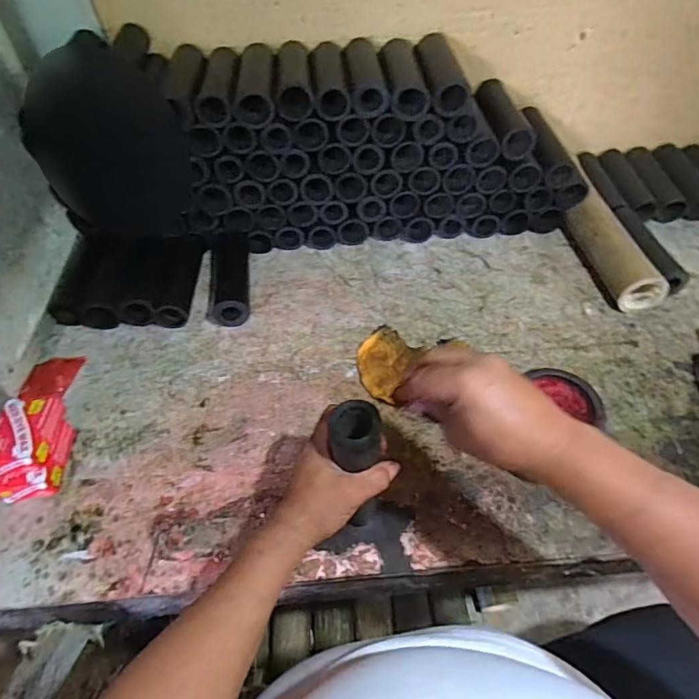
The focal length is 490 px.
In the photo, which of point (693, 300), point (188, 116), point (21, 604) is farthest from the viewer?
point (693, 300)

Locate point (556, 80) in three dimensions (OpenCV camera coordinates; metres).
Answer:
(0.376, -0.489, 0.874)

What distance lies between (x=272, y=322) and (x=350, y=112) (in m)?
0.342

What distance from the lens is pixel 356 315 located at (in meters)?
0.791

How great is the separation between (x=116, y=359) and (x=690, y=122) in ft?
3.773

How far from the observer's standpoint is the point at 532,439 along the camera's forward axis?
350 mm

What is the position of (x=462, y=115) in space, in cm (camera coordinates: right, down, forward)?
(17.3, -35.7, 73.8)

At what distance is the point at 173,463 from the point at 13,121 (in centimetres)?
56.7

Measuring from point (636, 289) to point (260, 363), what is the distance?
1.895ft

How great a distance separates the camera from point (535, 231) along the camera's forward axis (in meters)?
0.904

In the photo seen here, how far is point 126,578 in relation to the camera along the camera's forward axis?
545 millimetres

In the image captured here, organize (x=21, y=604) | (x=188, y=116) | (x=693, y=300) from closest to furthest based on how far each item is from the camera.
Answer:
(x=21, y=604) → (x=188, y=116) → (x=693, y=300)

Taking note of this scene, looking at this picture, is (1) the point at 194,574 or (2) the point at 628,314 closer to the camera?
(1) the point at 194,574

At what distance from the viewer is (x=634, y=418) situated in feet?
2.117

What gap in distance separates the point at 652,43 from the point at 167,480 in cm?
105.1

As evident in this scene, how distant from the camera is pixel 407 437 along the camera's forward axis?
0.639 metres

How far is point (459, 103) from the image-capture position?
0.714 metres

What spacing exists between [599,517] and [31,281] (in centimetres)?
79.5

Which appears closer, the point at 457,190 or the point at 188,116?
the point at 188,116

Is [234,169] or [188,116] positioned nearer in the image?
[188,116]

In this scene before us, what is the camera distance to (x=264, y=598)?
40.9 centimetres

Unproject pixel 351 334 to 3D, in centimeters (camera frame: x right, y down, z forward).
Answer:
(0.4, -2.4, 76.1)

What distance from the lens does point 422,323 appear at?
0.768m
